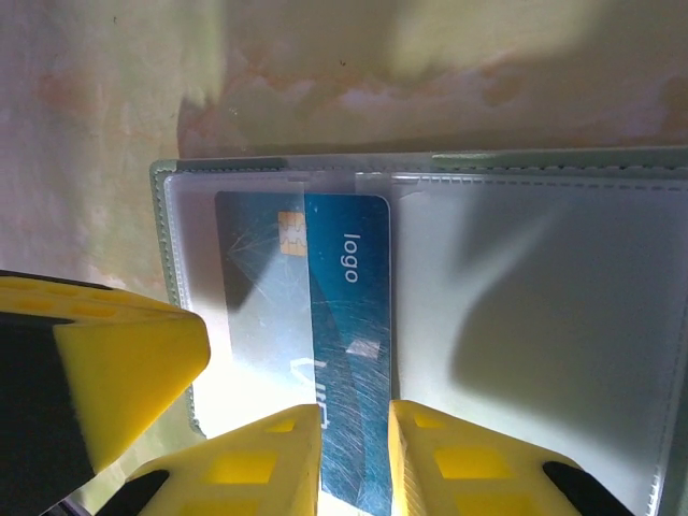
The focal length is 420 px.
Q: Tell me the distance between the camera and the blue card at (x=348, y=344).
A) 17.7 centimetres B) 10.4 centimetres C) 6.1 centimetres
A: B
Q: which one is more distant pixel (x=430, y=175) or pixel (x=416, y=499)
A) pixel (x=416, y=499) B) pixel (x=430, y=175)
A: B
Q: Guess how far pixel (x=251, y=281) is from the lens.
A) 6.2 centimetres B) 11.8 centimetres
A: B
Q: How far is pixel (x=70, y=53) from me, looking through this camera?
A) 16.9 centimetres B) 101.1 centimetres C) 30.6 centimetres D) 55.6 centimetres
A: A
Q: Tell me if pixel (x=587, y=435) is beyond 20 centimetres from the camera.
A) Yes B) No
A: B
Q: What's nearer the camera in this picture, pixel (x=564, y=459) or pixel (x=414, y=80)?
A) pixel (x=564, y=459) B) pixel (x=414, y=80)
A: A
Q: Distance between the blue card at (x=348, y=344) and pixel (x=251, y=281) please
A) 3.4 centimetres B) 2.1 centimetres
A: A
